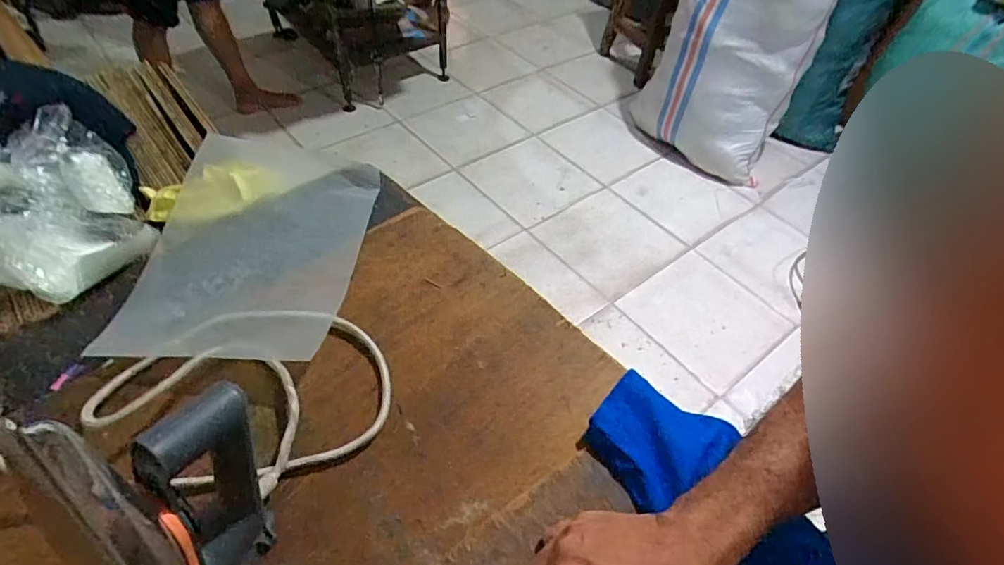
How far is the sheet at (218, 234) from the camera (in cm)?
56.2
